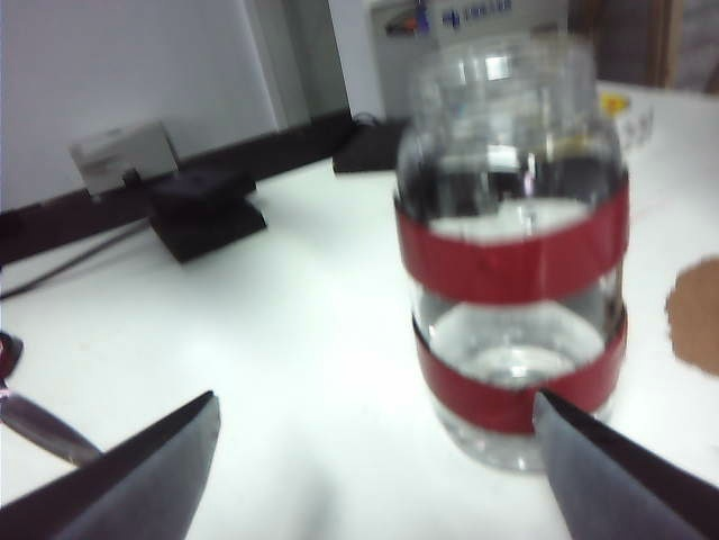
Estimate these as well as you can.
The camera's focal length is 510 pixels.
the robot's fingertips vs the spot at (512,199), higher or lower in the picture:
Lower
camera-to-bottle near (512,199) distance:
4.6 inches
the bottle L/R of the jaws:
Right
